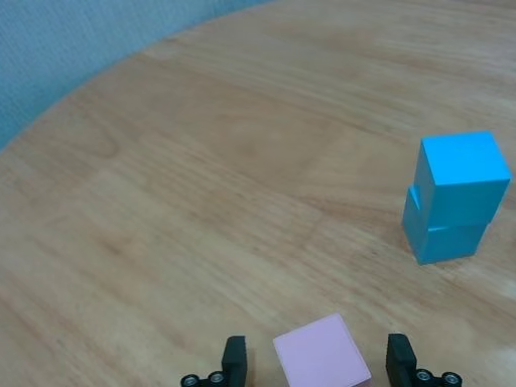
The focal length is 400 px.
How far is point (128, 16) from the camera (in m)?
0.362
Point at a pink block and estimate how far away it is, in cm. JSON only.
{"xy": [321, 374], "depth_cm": 15.2}
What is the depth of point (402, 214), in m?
0.230
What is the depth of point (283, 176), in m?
0.259
